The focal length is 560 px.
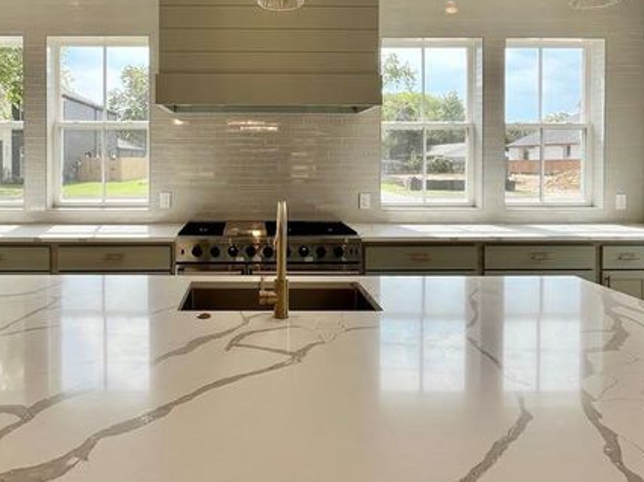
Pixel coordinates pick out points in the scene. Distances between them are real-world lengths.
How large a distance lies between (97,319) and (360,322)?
28.8 inches

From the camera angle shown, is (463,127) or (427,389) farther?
(463,127)

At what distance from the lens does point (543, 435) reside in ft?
3.32

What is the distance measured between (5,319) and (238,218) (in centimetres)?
254

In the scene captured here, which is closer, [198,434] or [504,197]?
[198,434]

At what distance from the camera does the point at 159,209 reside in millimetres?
3966

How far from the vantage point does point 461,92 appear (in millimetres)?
4274

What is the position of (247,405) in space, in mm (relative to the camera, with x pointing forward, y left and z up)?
(1064, 144, -296)

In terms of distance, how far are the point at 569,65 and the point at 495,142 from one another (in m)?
0.84

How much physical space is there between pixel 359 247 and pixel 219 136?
1313mm

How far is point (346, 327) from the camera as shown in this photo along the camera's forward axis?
1.56 metres

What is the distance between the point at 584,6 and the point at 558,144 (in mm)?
2524

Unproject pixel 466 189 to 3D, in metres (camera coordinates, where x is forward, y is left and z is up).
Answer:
(4.36, -1.06, 0.42)

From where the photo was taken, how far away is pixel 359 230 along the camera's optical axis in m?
3.77

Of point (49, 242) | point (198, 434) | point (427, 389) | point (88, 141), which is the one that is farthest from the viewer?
point (88, 141)

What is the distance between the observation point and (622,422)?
108 centimetres

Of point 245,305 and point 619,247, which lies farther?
point 619,247

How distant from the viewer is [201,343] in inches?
54.8

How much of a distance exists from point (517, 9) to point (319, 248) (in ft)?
7.77

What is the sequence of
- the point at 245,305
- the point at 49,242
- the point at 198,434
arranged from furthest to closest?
the point at 49,242
the point at 245,305
the point at 198,434

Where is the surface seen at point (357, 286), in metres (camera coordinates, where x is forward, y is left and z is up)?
(2.08, -0.12, -0.15)

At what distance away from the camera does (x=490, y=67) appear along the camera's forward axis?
13.7ft

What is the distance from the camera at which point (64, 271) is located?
3285 millimetres
